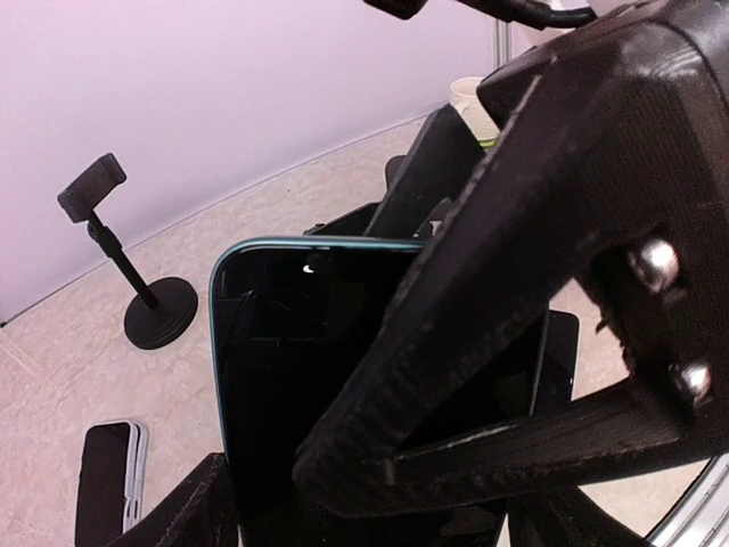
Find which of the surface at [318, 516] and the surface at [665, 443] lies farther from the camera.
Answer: the surface at [318, 516]
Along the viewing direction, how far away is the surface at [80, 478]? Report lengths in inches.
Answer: 12.2 in
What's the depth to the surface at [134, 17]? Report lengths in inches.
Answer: 16.9 in
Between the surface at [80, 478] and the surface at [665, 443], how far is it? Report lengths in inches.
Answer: 18.6 in
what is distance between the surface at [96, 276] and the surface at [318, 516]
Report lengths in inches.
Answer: 26.2 in
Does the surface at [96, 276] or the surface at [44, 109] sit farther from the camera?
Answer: the surface at [96, 276]
